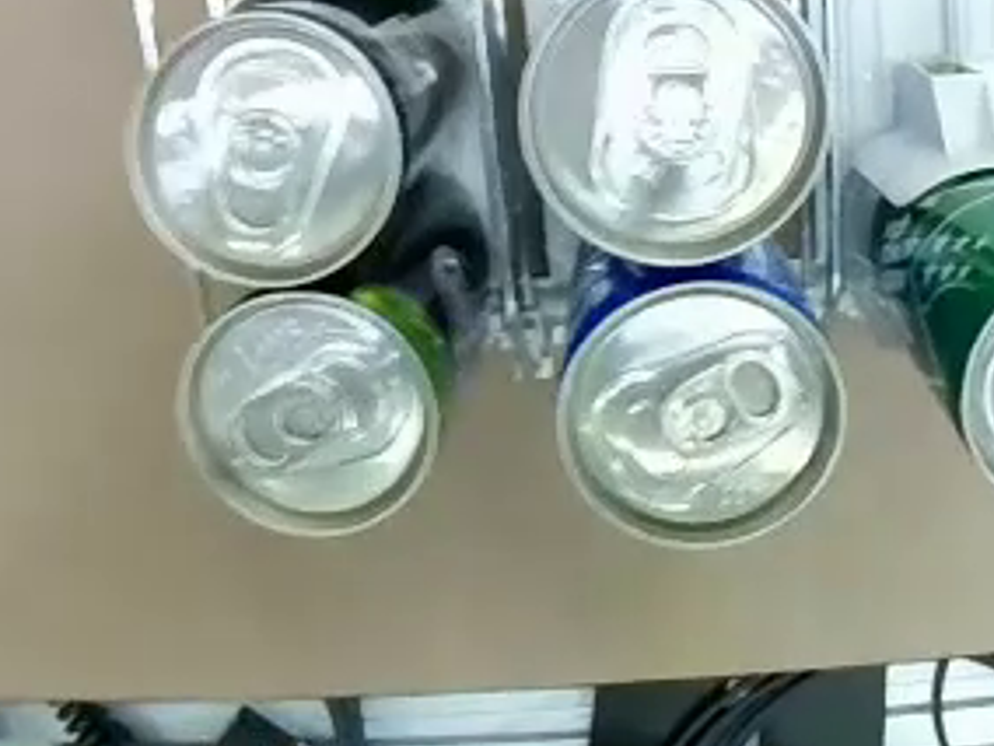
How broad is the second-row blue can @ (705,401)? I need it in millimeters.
51 millimeters.
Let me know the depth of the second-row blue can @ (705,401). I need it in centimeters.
22.5 centimeters.
